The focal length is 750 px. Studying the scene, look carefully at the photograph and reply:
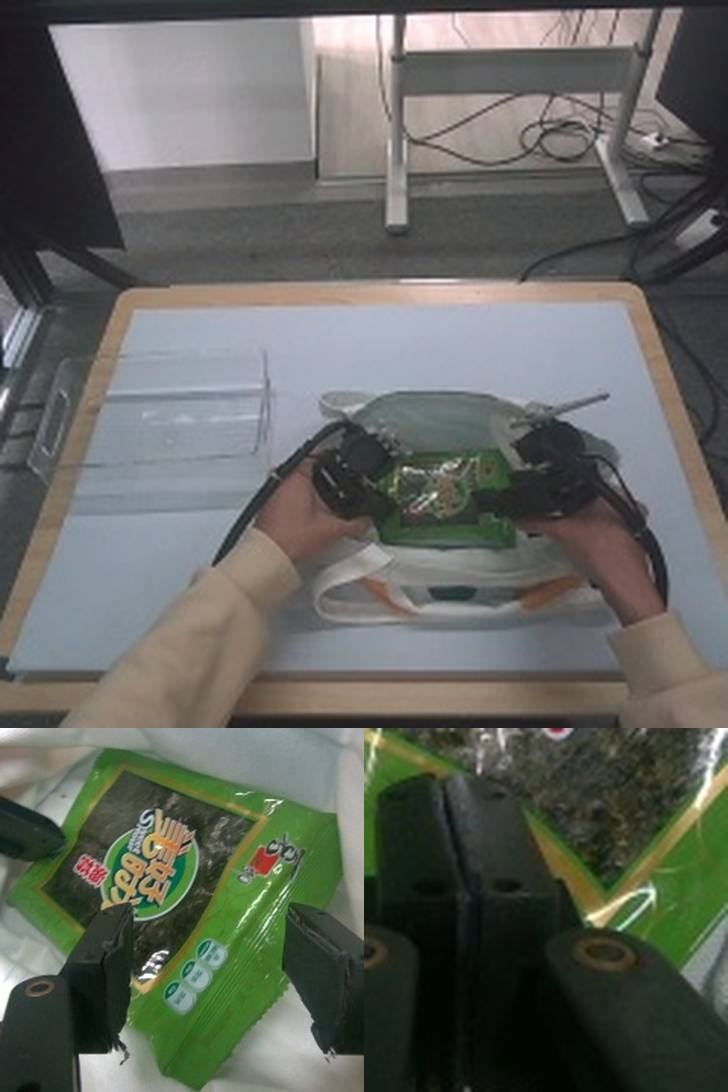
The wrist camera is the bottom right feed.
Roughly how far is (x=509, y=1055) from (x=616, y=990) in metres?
0.019

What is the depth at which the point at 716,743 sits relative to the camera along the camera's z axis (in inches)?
4.32

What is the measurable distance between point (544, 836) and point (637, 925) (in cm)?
1.7

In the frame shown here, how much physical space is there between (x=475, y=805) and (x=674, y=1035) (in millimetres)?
41

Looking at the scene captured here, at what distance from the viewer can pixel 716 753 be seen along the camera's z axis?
0.110m

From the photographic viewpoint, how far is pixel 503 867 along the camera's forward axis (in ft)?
0.225

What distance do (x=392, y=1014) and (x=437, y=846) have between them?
26 mm

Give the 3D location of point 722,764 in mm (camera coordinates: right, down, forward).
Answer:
(24, -20, 110)

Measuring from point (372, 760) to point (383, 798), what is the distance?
0.051ft

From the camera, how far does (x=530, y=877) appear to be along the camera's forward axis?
0.068 m

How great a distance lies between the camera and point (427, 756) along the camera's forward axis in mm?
99

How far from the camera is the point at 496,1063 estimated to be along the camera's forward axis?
71mm

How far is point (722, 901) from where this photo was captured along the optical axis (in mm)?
107

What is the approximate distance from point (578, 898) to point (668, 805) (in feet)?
0.059

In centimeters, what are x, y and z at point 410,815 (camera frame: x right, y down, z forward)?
(-1.5, -1.0, 8.0)

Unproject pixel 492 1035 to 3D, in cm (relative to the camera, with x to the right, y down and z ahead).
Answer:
(-0.5, 1.1, 6.9)

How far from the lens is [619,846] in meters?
0.104

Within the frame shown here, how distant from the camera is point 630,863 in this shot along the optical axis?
104 millimetres
